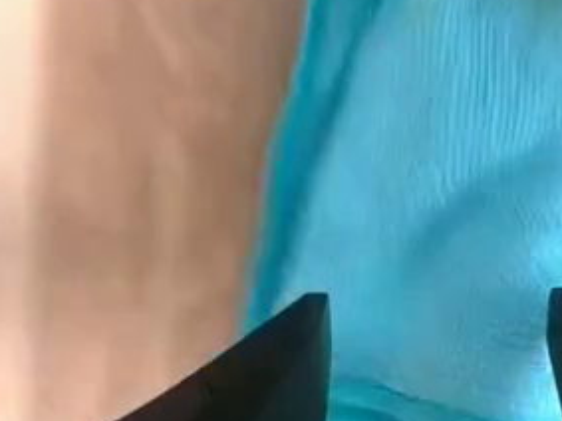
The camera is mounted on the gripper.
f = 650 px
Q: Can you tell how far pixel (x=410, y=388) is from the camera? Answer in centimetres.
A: approx. 12.6 cm
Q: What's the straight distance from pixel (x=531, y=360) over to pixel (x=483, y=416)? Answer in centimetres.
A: approx. 1.4 cm
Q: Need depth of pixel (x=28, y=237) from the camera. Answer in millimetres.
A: approx. 115 mm
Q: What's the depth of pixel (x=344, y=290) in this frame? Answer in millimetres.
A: approx. 125 mm
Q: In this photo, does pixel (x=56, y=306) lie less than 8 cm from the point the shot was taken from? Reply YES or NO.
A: NO
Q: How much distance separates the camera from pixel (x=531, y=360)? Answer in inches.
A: approx. 4.7 in
